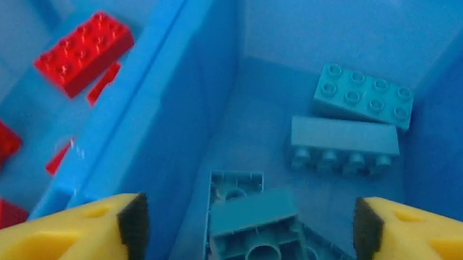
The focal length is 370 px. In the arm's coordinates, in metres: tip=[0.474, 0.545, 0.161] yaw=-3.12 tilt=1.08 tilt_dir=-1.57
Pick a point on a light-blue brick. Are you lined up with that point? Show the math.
Light-blue brick: at (257, 217)
Spot straight below the gripper: (245, 248)
Offset right in the image ≈ 0.004 m
Offset up in the image ≈ 0.009 m
Image right, in the arm's axes = (cos(yaw), sin(yaw)) = (cos(-3.12), sin(-3.12)) = (-1.000, -0.022)
Image up, in the arm's axes = (-sin(yaw), cos(yaw)) = (0.022, -1.000)
Move = offset right × image right + offset up × image up = 0.004 × (-1.000, -0.022) + 0.009 × (0.022, -1.000) = (-0.004, -0.009) m
Goal = tip + move = (0.474, 0.545) + (-0.004, -0.009) = (0.470, 0.536) m
Length of the move = √((-0.004)² + (-0.009)²) = 0.010 m
Lined up (within 0.02 m)? 0.010 < 0.02, so yes
